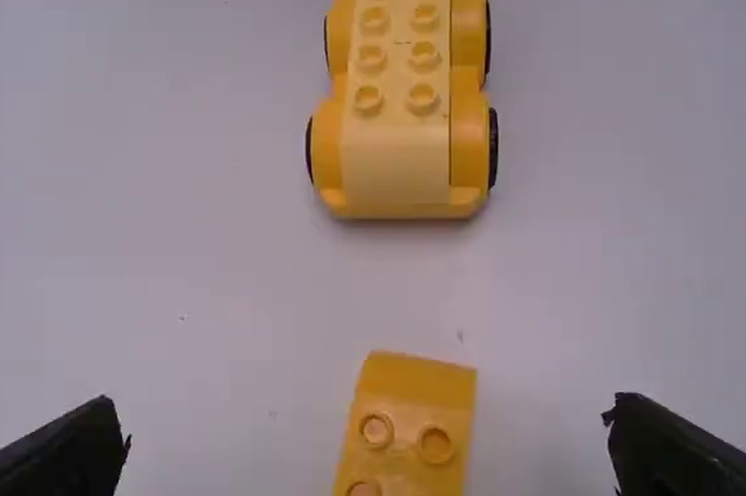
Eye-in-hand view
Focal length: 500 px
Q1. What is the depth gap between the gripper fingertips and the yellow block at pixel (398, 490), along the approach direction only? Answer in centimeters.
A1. 1.3 cm

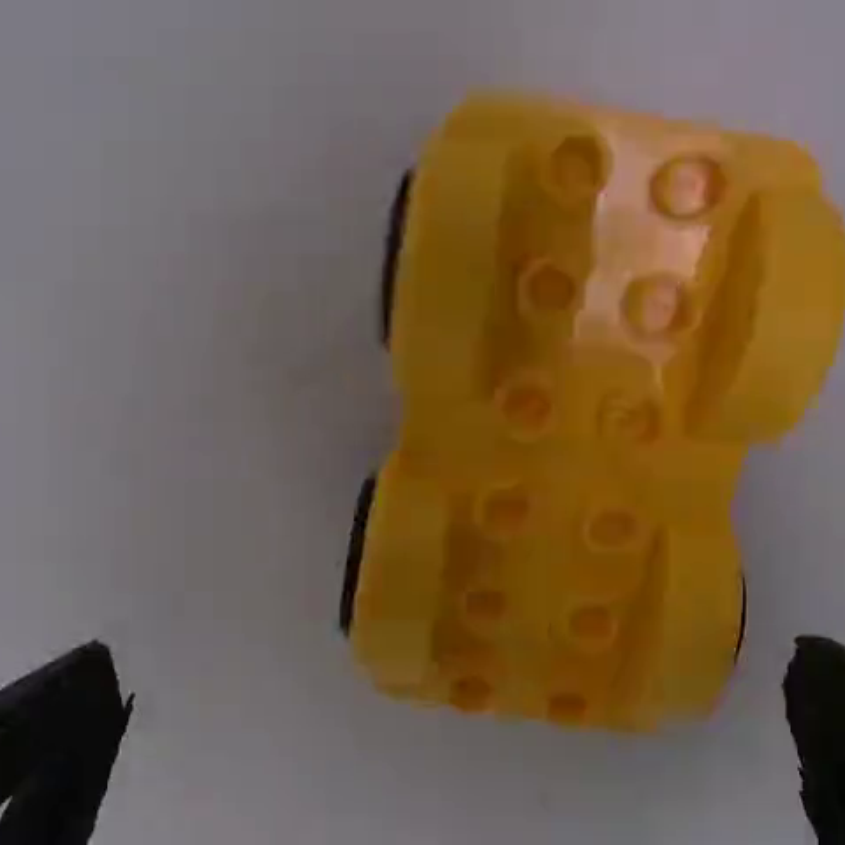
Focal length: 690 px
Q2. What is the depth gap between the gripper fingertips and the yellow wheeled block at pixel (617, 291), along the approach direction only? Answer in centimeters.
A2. 2.0 cm

